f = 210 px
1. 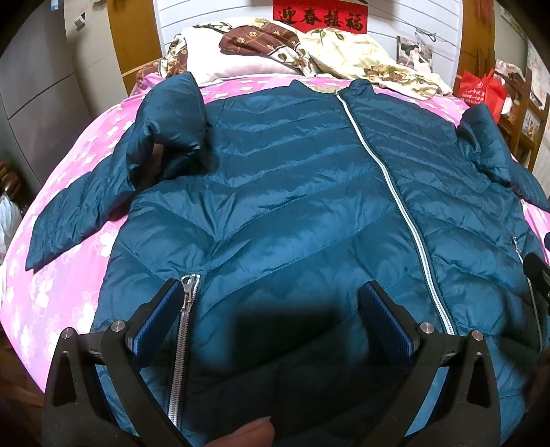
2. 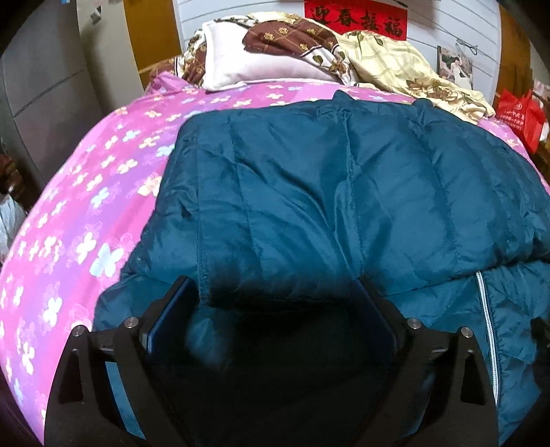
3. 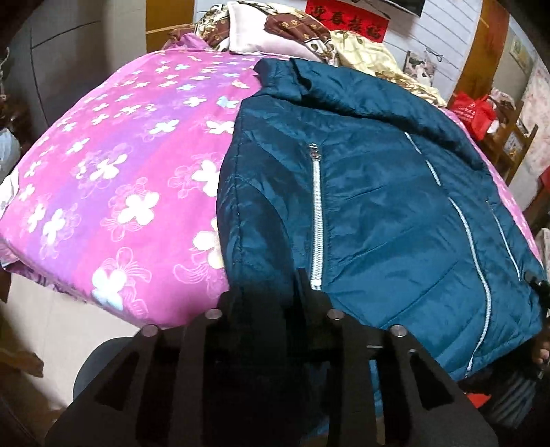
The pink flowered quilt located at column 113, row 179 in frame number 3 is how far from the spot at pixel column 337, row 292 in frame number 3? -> 24.2 cm
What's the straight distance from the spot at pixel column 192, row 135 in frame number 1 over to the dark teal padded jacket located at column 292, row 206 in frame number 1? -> 11.2 cm
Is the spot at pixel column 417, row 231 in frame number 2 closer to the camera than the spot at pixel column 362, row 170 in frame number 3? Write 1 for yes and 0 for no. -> 1
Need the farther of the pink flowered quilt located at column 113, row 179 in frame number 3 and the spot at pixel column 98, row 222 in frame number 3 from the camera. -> the pink flowered quilt located at column 113, row 179 in frame number 3
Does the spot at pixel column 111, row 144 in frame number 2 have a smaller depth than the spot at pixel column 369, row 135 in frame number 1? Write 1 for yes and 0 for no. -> 0
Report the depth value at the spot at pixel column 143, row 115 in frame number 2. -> 40.9 cm
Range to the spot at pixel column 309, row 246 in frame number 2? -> 10.4 cm
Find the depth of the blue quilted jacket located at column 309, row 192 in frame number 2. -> 11.1 cm
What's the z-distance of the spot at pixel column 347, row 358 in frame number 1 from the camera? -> 9.4 cm
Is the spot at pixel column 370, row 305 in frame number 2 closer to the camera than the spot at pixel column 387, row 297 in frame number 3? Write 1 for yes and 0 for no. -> 1
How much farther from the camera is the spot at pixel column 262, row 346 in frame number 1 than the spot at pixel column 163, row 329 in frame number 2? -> 3.2 cm
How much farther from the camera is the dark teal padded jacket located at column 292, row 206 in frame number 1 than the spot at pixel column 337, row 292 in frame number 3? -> 2.3 cm
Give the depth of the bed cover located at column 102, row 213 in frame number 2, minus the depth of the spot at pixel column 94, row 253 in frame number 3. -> 7.0 cm
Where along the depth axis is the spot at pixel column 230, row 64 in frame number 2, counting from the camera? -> 46.3 cm
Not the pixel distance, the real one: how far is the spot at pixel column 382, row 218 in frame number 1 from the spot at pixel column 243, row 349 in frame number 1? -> 13.9 cm
